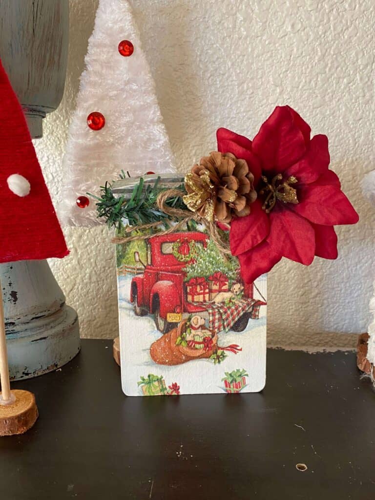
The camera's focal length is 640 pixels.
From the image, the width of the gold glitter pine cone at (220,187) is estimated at 4 cm.
